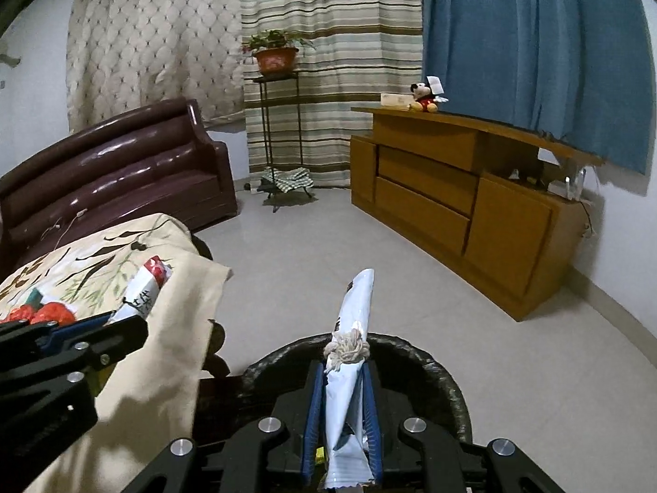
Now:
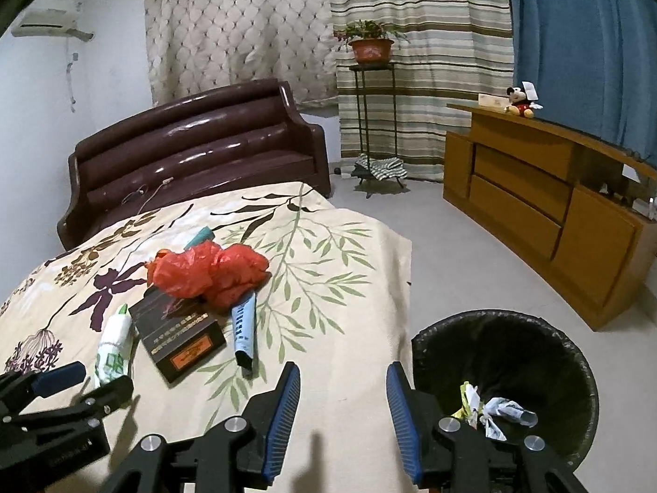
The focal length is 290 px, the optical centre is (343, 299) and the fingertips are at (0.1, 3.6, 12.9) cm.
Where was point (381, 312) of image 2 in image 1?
[137, 366]
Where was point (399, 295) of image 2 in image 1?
[185, 338]
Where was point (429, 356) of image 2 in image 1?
[266, 389]
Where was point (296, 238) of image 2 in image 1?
[111, 285]
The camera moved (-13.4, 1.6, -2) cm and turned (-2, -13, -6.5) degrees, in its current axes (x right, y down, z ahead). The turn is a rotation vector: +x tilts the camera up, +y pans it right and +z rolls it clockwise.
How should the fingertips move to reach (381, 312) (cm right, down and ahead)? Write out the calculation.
In image 1: (137, 366)
Lens distortion: too large to triangulate
Depth ≈ 20.8 cm
Right of the camera = (x − centre x) × depth / focal length = (381 − 343) × 20.8 / 290 = 2.7 cm
Down from the camera = (y − centre y) × depth / focal length = (312 − 299) × 20.8 / 290 = 0.9 cm
From the fingertips = (right, down, depth) − fingertips = (2.7, 0.9, 20.8) − (0.1, 3.6, 12.9) = (2.6, -2.7, 7.9) cm
Between the fingers? no
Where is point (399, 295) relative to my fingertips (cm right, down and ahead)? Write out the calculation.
In image 1: (185, 338)
Lens distortion: too large to triangulate
Depth ≈ 25.9 cm
Right of the camera = (x − centre x) × depth / focal length = (399 − 343) × 25.9 / 290 = 5.0 cm
Down from the camera = (y − centre y) × depth / focal length = (295 − 299) × 25.9 / 290 = -0.4 cm
From the fingertips = (right, down, depth) − fingertips = (5.0, -0.4, 25.9) − (0.1, 3.6, 12.9) = (4.9, -4.0, 13.0) cm
Between the fingers? no
